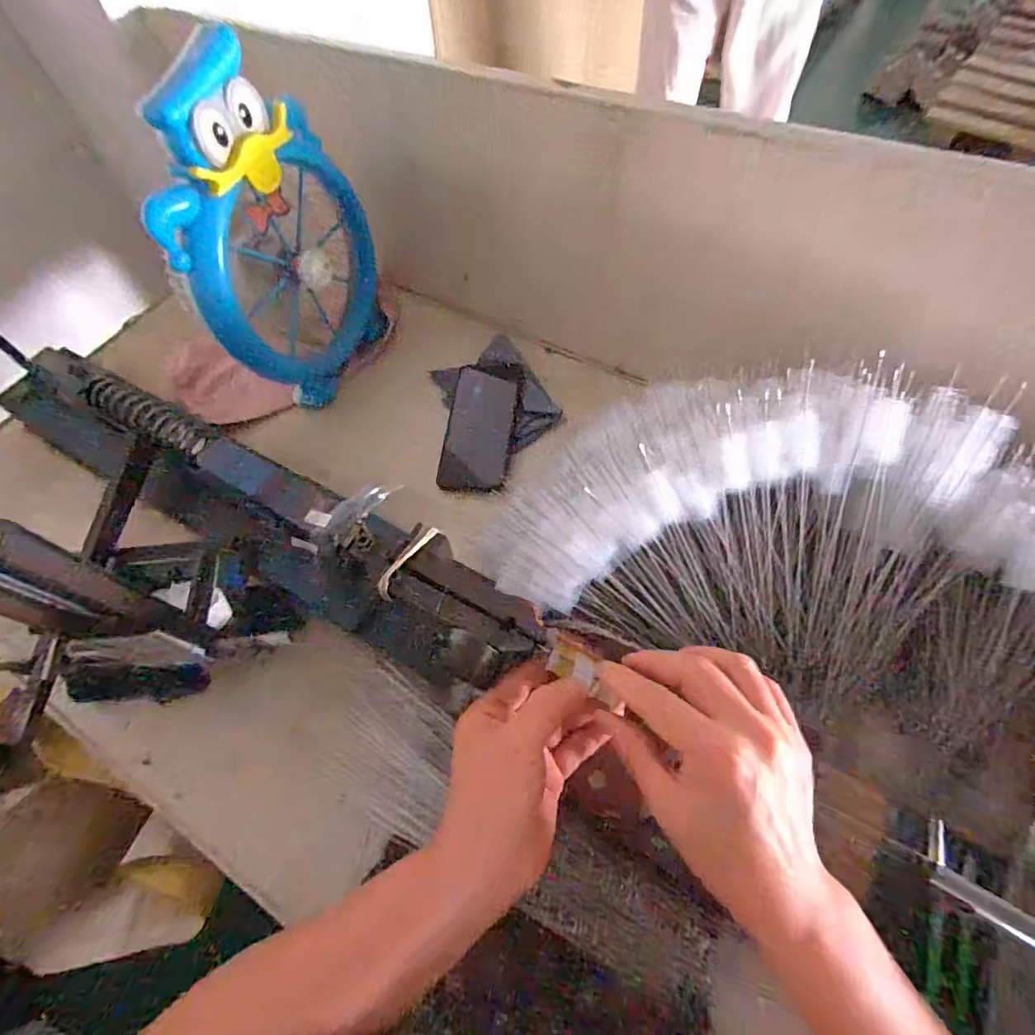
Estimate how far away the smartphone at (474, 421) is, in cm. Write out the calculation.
Opposite edges: (488, 365), (469, 493)
Real span across the view ≈ 14.5 cm
Apparent span = sqrt((488 - 469)^2 + (493 - 365)^2) = 129 px
Focal length ≈ 520 px
Depth = focal length * real span / apparent span = 520 * 14.5 / 129 = 58.4 cm
